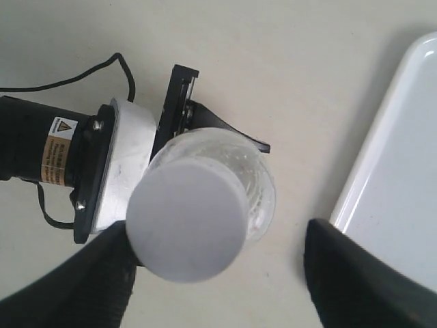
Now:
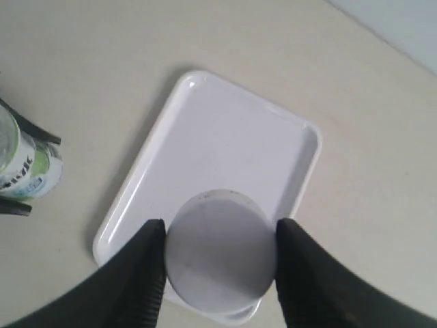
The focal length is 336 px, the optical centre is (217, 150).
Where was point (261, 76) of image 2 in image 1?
out of view
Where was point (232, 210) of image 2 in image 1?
moved
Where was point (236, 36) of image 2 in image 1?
out of view
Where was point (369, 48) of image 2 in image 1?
out of view
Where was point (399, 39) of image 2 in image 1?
out of view
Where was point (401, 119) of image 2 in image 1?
out of view
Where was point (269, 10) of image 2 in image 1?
out of view
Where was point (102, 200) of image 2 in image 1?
[312, 216]
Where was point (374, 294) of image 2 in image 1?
on the gripper
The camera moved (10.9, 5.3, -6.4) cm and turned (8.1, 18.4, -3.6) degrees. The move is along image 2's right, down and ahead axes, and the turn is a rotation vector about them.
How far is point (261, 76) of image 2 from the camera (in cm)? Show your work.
Same point in image 1: out of view, so can't triangulate
Estimated depth ~ 42.3 cm
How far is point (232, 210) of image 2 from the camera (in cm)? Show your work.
Same point in image 1: it moved, so can't triangulate
Estimated depth ~ 10.6 cm
